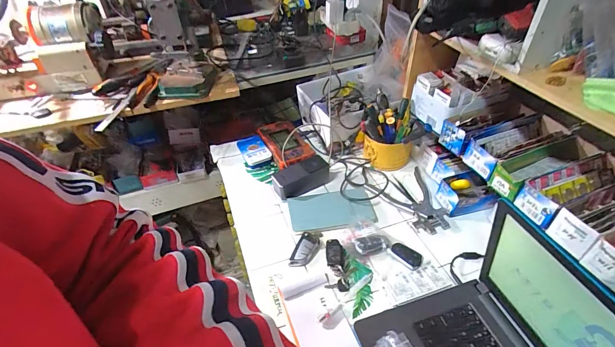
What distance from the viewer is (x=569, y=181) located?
55.9 cm

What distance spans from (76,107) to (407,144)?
0.754 m

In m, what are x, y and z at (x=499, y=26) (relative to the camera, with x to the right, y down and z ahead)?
(0.304, -0.232, 0.527)

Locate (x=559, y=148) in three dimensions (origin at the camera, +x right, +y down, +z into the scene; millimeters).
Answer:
(462, -45, 609)

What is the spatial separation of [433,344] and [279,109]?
94.8 cm

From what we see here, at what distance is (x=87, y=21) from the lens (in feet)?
2.415

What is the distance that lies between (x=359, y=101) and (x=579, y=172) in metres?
0.460

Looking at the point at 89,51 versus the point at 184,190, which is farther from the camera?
the point at 184,190

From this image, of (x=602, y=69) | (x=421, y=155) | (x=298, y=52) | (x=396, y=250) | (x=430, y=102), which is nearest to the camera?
(x=602, y=69)

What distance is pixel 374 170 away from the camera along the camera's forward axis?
31.27 inches

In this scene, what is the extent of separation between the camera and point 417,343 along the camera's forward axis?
1.644 feet

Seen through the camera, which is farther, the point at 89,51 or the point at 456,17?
the point at 89,51

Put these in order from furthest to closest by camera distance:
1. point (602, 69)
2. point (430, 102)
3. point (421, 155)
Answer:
point (421, 155)
point (430, 102)
point (602, 69)

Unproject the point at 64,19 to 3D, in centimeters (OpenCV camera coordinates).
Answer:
(-52.7, -33.4, 72.1)

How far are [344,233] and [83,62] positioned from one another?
695mm

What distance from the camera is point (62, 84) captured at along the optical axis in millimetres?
772

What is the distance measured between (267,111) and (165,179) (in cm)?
47.0

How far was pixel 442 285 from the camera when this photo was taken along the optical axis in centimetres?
57.7

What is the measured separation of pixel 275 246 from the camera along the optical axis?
0.652 meters

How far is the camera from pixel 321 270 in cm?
60.4

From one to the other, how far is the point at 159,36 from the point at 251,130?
1.295 ft

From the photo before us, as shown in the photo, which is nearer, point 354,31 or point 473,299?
point 473,299

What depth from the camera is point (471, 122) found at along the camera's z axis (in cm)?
66.9
